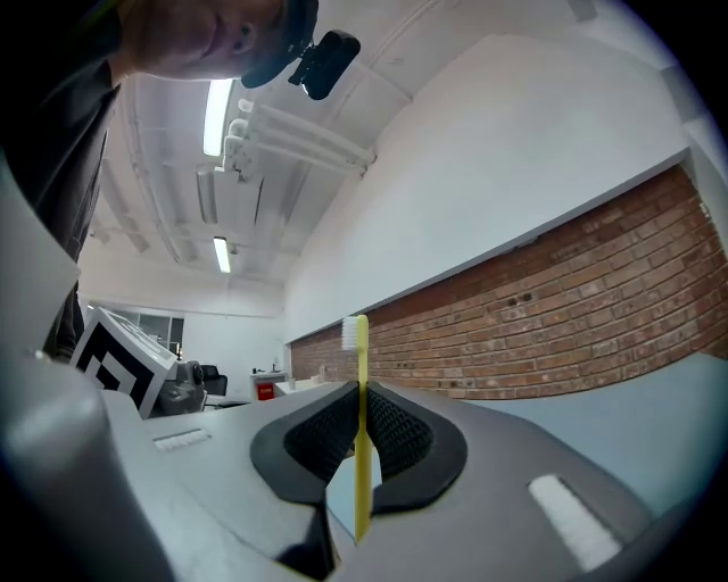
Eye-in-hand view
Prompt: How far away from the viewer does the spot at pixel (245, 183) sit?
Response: about 54.3 inches

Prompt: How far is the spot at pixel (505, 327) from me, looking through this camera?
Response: about 25.0 inches

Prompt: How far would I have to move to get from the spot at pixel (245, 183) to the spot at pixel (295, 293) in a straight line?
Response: about 88.4 inches

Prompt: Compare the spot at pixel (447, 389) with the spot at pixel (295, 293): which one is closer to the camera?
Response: the spot at pixel (447, 389)

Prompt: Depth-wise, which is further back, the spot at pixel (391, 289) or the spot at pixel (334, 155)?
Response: the spot at pixel (334, 155)

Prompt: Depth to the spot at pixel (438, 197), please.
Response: about 32.8 inches

